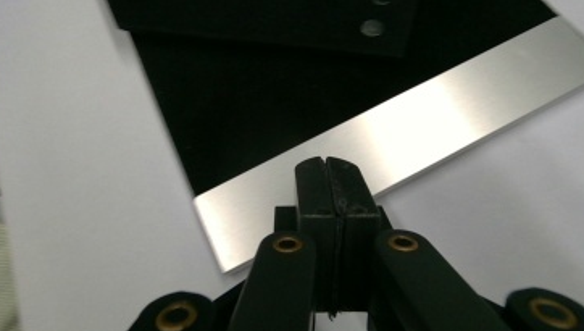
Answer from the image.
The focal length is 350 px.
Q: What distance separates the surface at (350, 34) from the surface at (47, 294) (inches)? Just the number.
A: 5.9
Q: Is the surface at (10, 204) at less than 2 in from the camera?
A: no
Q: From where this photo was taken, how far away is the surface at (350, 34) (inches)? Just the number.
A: 5.6
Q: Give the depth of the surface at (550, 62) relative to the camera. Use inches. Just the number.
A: 5.2
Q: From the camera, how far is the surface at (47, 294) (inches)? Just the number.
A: 4.9
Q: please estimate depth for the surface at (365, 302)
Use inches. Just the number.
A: 3.1
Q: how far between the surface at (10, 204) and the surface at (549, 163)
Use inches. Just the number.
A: 7.9
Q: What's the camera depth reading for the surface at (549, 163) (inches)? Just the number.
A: 4.8
